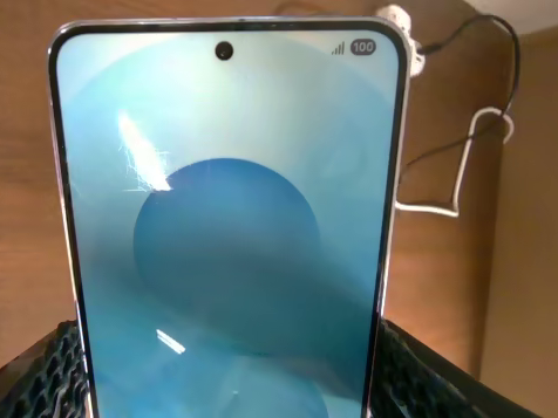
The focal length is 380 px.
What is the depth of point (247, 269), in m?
0.09
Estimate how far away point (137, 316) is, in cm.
9.0
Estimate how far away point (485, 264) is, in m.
0.84
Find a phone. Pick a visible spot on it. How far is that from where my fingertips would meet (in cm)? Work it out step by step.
Where the fingertips would meet: at (227, 342), depth ~ 9.5 cm
Phone: at (226, 115), depth ~ 7.8 cm
Forward = object depth - fingertip depth = 7.8 - 9.5 = -1.7 cm
Right of the fingertips ~ 0.0 cm
Down from the fingertips ~ -5.3 cm
Total distance = sqrt(forward**2 + right**2 + down**2) = sqrt((-1.7)**2 + 0.0**2 + (-5.3)**2) = 5.6 cm
